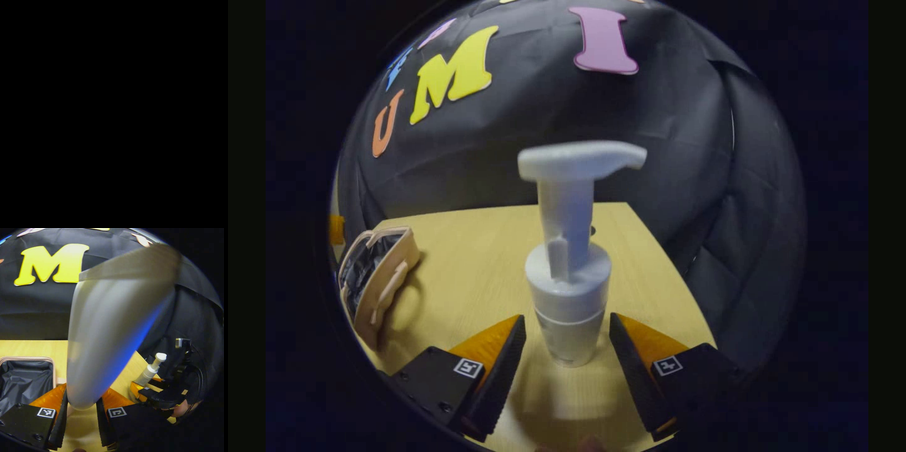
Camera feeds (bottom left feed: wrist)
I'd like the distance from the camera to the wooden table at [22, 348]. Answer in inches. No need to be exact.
13 inches
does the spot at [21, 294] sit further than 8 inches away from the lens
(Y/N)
Y
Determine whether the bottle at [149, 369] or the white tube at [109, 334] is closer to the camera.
the white tube
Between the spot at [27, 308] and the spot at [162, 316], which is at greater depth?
the spot at [162, 316]
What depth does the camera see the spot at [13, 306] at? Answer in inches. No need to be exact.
10 inches
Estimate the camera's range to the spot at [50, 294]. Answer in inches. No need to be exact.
13 inches
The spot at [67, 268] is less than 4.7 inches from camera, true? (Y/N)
N
